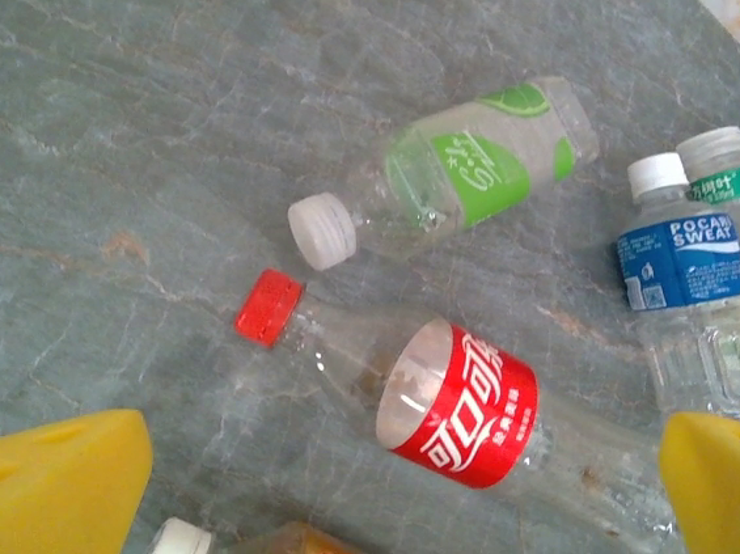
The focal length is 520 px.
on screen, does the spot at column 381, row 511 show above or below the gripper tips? The spot at column 381, row 511 appears below the gripper tips in the picture.
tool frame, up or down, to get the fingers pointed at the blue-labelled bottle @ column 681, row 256 It's down.
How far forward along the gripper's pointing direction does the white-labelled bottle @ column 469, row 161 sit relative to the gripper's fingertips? The white-labelled bottle @ column 469, row 161: 15.9 cm.
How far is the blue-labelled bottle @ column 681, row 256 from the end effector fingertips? The blue-labelled bottle @ column 681, row 256 is 23.9 cm away.
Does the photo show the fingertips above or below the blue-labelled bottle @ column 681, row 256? The fingertips appear below the blue-labelled bottle @ column 681, row 256 in the photo.
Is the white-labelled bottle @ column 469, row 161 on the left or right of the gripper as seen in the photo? It's right for the white-labelled bottle @ column 469, row 161.
